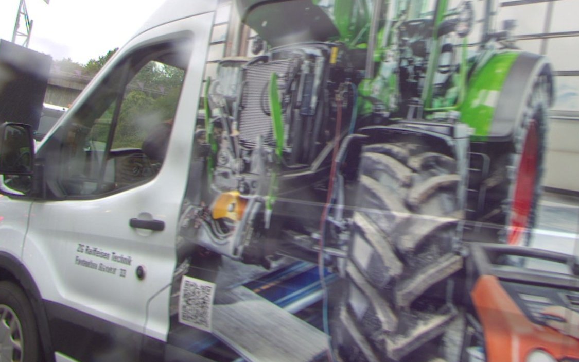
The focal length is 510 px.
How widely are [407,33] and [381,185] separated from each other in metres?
0.48

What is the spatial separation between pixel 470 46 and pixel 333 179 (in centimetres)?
58

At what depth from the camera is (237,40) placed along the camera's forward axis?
2.11 meters

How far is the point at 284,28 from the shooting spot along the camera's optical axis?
1927 mm

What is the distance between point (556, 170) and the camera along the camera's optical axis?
115cm

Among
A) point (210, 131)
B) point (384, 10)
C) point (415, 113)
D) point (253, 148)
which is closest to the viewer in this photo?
point (415, 113)

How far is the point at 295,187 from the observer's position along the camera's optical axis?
1.72m

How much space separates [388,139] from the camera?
163 cm

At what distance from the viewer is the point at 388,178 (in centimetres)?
141

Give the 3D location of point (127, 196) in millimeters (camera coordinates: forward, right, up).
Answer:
(2748, -834, -79)

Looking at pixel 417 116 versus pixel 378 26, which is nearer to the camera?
pixel 417 116

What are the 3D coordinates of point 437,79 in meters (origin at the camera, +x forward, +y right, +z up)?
(1.50, 0.45, 0.30)

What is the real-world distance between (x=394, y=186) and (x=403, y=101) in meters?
0.30

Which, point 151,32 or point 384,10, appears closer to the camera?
point 384,10

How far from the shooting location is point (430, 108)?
4.50 feet

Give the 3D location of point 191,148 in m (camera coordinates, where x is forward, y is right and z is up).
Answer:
(2.20, -0.41, 0.13)

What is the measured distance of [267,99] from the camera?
1.94m

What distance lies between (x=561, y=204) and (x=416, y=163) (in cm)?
39

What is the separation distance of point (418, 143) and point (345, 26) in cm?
59

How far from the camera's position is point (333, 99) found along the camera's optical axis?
5.50 feet

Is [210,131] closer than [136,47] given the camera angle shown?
Yes

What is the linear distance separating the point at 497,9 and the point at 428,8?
25 centimetres

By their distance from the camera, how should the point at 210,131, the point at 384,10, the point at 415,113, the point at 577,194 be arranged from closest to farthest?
the point at 577,194 → the point at 415,113 → the point at 384,10 → the point at 210,131
